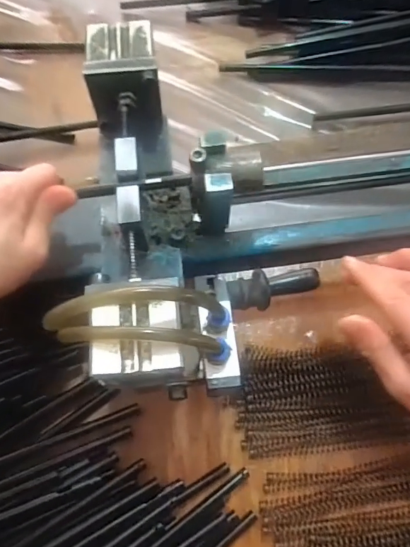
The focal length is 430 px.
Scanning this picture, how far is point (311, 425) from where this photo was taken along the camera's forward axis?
1.214 ft

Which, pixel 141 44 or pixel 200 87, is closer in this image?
pixel 141 44

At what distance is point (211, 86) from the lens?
0.498 m

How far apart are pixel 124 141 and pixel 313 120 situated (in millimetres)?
266

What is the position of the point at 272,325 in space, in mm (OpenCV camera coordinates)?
(63, 48, 397)

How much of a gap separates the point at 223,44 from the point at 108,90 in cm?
26.1

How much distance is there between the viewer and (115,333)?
23.8 cm

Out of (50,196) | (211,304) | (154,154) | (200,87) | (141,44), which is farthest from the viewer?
(200,87)

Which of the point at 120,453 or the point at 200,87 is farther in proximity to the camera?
the point at 200,87

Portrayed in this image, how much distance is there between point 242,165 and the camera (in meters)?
0.291

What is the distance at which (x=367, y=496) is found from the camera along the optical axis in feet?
1.145

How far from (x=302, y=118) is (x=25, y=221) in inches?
13.43

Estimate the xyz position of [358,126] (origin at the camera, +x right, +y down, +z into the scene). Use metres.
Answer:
(0.168, -0.161, 0.469)

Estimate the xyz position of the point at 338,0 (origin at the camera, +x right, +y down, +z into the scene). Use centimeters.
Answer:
(15.4, -31.4, 49.2)

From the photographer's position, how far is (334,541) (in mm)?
337

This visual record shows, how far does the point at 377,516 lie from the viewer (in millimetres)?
343

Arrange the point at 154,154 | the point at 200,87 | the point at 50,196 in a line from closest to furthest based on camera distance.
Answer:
1. the point at 50,196
2. the point at 154,154
3. the point at 200,87

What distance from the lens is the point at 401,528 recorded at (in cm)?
33.9

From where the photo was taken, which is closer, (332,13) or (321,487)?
(321,487)

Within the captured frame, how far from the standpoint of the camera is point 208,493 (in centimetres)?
34.9

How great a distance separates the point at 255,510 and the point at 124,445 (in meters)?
0.120

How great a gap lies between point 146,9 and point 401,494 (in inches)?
23.49

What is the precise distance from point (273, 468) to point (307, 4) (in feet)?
1.645
